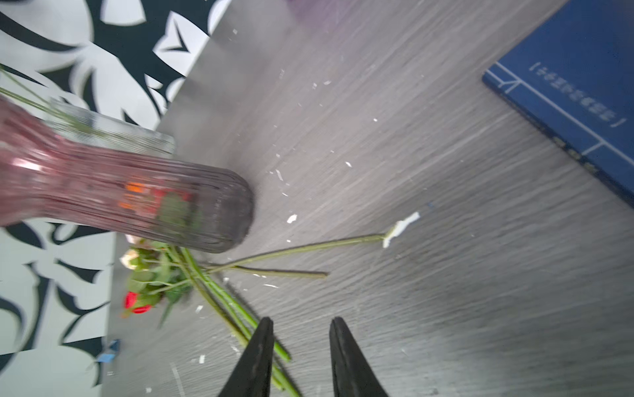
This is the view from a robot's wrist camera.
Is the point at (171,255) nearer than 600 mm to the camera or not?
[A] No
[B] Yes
[B] Yes
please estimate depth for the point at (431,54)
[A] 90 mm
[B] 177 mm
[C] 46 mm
[B] 177 mm
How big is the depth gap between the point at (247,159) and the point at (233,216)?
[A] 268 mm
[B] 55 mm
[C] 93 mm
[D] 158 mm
[B] 55 mm
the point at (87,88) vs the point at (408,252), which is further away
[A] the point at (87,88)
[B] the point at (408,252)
[A] the point at (87,88)
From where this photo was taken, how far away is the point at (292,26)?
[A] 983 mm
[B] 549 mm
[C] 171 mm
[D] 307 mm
[D] 307 mm
